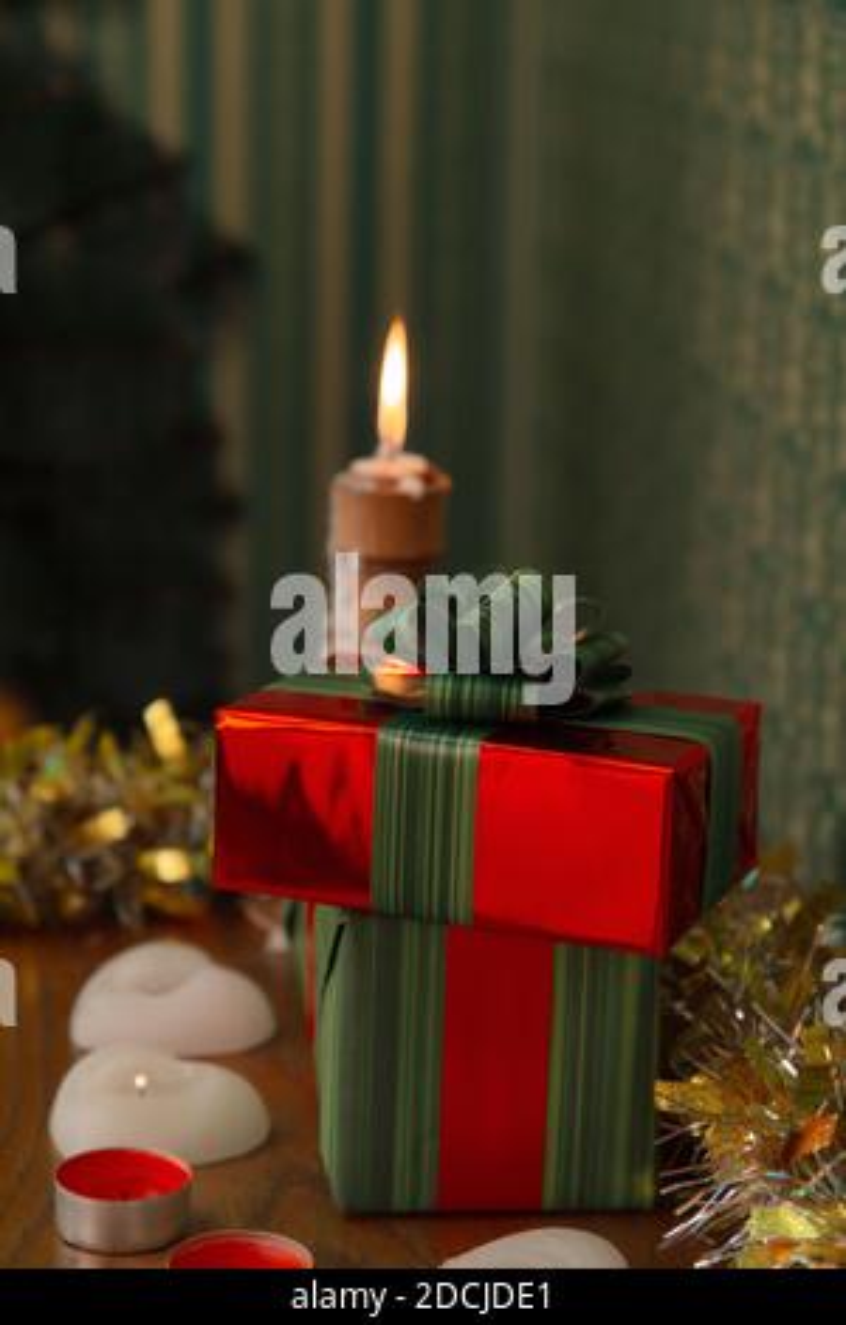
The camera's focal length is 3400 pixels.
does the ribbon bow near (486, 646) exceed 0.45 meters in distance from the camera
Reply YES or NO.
YES
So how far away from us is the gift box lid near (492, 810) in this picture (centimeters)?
97.4 centimeters
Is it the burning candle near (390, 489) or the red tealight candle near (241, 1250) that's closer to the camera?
the red tealight candle
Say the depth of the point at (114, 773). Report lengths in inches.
50.8 inches
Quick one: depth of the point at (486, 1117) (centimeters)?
101.6 centimeters
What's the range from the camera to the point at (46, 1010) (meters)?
1.162 meters
